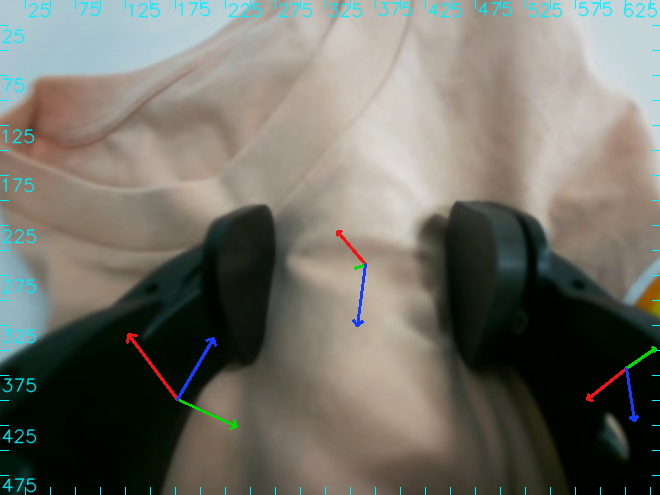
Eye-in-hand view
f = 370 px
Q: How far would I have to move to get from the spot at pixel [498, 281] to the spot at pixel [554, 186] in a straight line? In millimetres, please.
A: 47 mm
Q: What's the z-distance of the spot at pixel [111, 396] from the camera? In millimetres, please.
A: 66 mm
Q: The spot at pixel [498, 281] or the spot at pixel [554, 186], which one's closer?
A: the spot at pixel [498, 281]
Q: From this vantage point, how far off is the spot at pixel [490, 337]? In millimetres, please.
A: 79 mm
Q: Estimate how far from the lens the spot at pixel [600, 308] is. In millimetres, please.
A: 61 mm
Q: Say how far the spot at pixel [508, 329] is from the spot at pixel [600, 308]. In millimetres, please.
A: 21 mm
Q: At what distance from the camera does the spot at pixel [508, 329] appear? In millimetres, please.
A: 79 mm
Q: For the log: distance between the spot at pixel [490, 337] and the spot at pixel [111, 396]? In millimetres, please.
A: 73 mm
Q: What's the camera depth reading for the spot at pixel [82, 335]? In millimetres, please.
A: 64 mm
